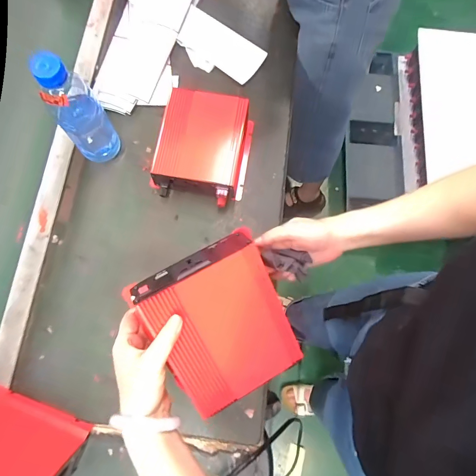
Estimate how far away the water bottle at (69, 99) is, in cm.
53.3
